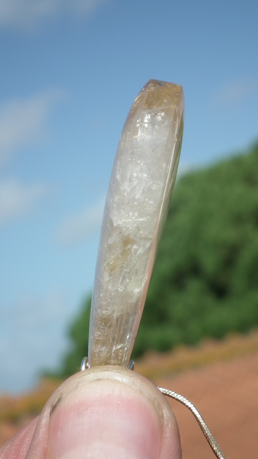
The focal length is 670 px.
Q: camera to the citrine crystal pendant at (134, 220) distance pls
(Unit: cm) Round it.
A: The camera is 9 cm from the citrine crystal pendant at (134, 220).
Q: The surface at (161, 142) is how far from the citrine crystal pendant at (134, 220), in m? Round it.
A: roughly 0.01 m
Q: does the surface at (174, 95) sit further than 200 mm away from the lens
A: No.
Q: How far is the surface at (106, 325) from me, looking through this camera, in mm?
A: 95 mm or so.
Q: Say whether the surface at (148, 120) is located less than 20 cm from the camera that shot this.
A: Yes.
